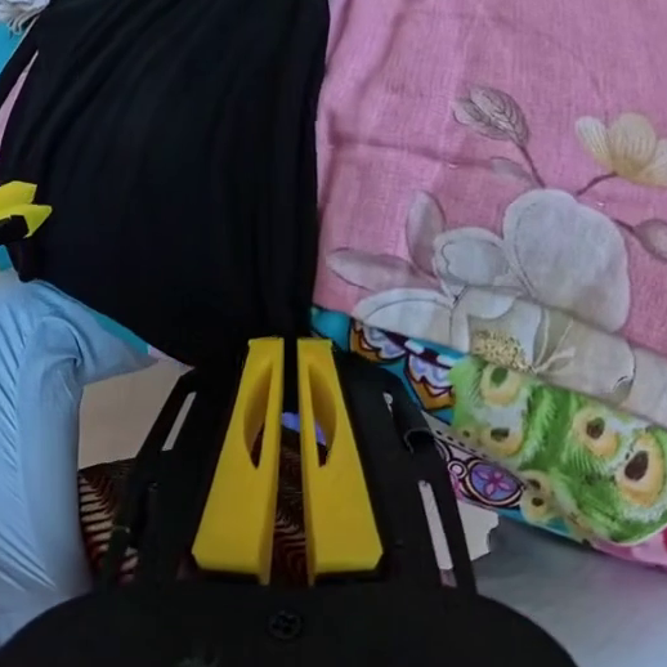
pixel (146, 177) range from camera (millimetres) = 177
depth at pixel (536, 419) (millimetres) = 122
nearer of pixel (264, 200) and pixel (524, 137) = pixel (524, 137)
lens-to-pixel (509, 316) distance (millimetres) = 119
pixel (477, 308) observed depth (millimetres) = 123
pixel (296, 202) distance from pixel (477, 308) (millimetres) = 79
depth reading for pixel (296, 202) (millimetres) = 137
